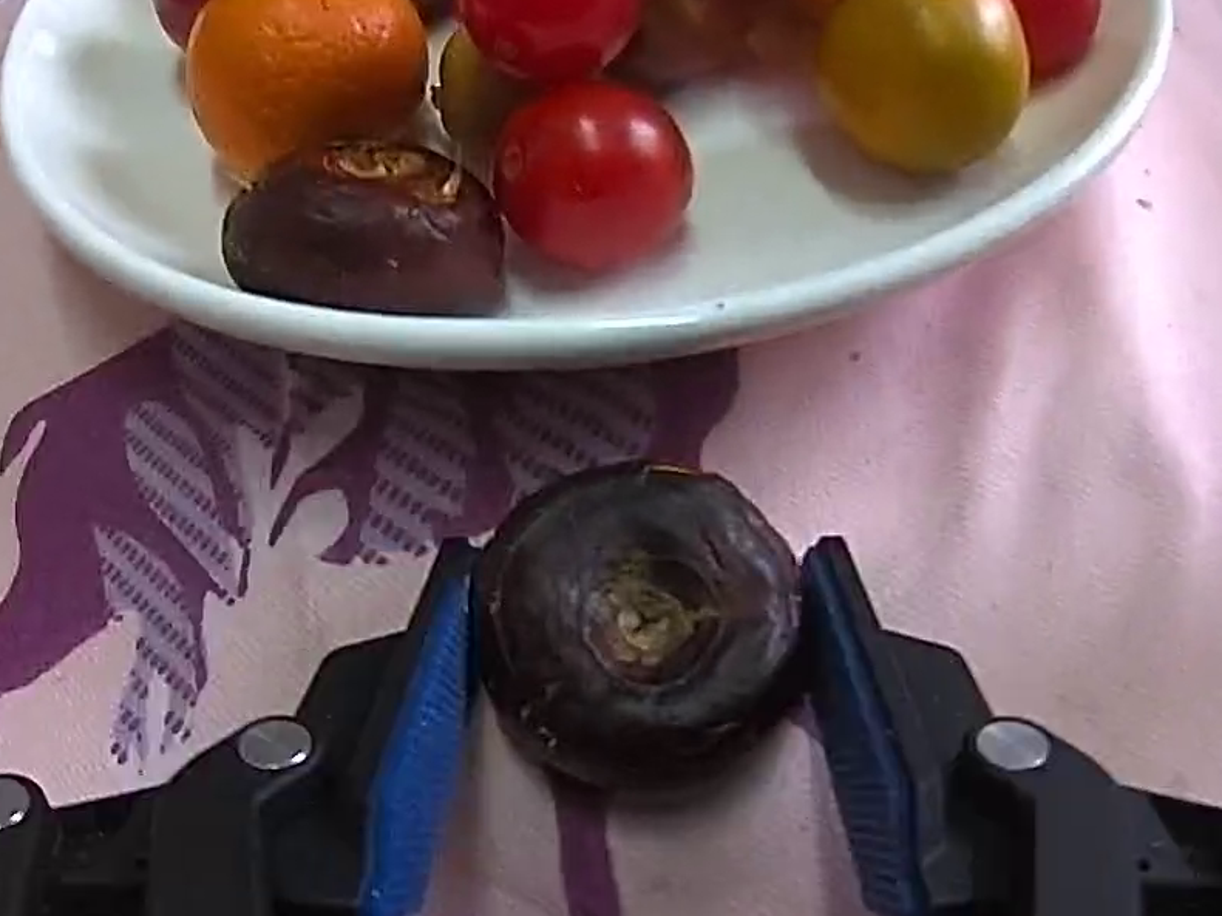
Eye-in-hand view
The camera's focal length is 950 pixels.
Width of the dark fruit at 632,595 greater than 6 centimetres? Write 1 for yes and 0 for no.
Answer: 0
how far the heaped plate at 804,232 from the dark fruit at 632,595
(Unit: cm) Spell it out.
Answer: seven centimetres
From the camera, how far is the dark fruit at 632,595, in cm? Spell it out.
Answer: eleven centimetres
